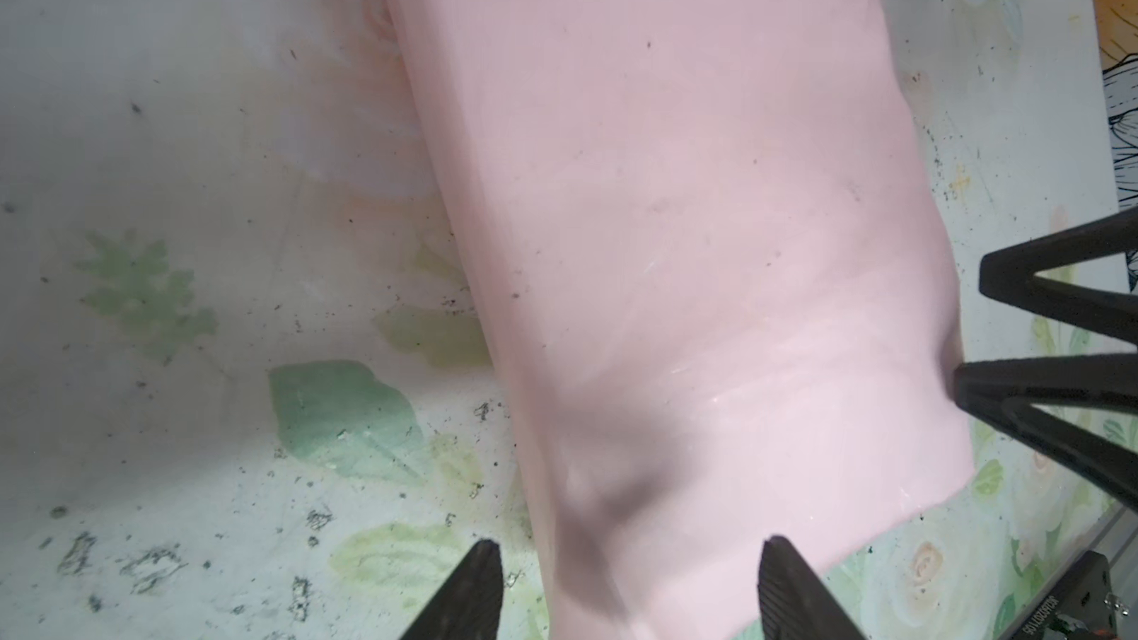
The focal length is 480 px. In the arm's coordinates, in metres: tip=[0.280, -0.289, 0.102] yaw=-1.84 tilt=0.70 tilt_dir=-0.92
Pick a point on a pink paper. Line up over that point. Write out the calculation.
Pink paper: at (662, 105)
Where the gripper would land: (603, 547)
Gap right in the picture ≈ 0.013 m
Gap up in the picture ≈ 0.096 m
Picture right, in the arm's axes = (cos(yaw), sin(yaw)) = (cos(-1.84), sin(-1.84)) = (-0.266, -0.964)
Picture up, in the arm's axes = (-sin(yaw), cos(yaw)) = (0.964, -0.266)
Move = gap right · picture right + gap up · picture up = 0.013 · (-0.266, -0.964) + 0.096 · (0.964, -0.266) = (0.089, -0.038) m
Target = tip + move = (0.280, -0.289) + (0.089, -0.038) = (0.369, -0.327) m
Length of the move = √(0.089² + (-0.038)²) = 0.097 m
Lined up before moving (within 0.02 m)? 0.097 ≥ 0.02, so no
